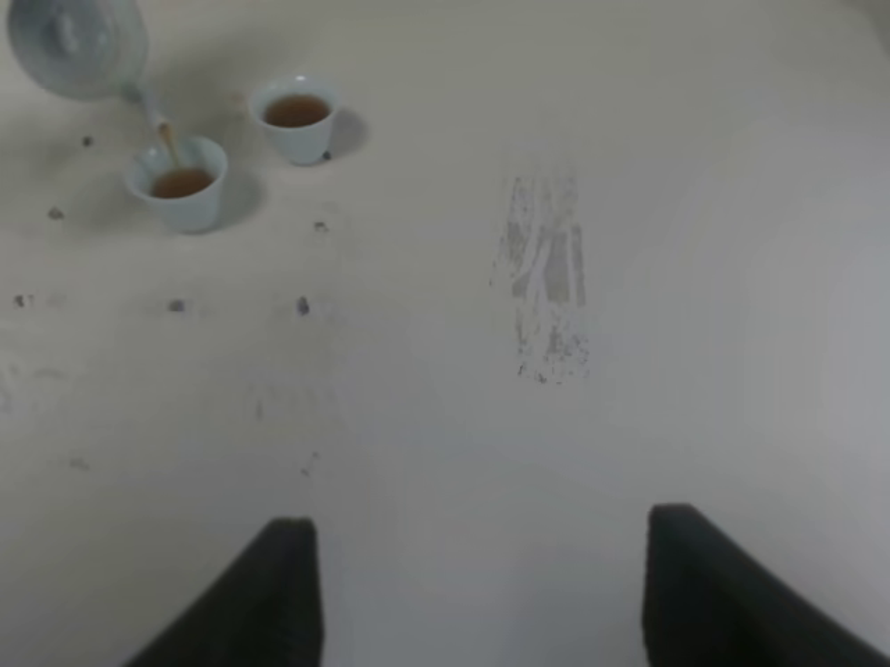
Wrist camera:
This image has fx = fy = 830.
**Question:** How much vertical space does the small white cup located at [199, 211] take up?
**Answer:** 0.042 m

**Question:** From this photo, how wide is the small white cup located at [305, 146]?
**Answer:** 0.053 m

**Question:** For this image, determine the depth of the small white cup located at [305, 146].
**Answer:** 0.530 m

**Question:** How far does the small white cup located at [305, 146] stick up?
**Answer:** 0.043 m

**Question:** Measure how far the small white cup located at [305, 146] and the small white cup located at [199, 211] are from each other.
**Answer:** 0.083 m

